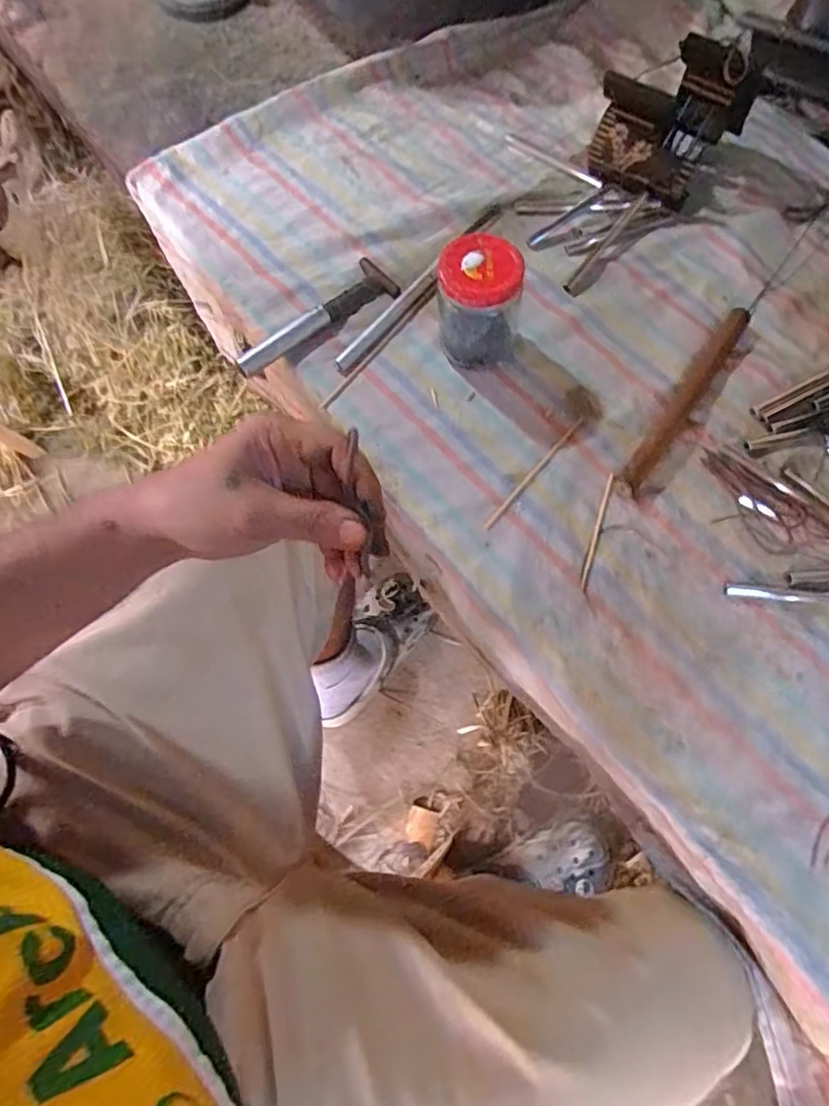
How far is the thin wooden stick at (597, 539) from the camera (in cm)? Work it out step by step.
Edge pixels: (612, 474), (581, 591)
Actual size across the view ≈ 9.5 cm
Size in pixels = √((612 - 581)² + (591 - 474)²) = 121 px
Focal length ≈ 610 px
Depth = focal length · actual size / size in pixels = 610 · 9.5 / 121 = 47.9 cm
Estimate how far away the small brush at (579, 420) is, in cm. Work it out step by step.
Edge pixels: (581, 386), (490, 529)
Actual size across the view ≈ 14.2 cm
Size in pixels = √((581 - 490)² + (529 - 386)²) = 169 px
Depth = focal length · actual size / size in pixels = 610 · 14.2 / 169 = 51.3 cm
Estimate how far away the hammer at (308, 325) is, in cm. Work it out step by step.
Edge pixels: (236, 362), (387, 274)
Actual size across the view ≈ 15.4 cm
Size in pixels = √((387 - 236)² + (362 - 274)²) = 175 px
Depth = focal length · actual size / size in pixels = 610 · 15.4 / 175 = 53.7 cm
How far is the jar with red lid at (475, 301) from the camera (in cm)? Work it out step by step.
Edge pixels: (477, 232), (477, 369)
Actual size across the view ≈ 11.3 cm
Size in pixels = 369 - 232 = 137 px
Depth = focal length · actual size / size in pixels = 610 · 11.3 / 137 = 50.3 cm
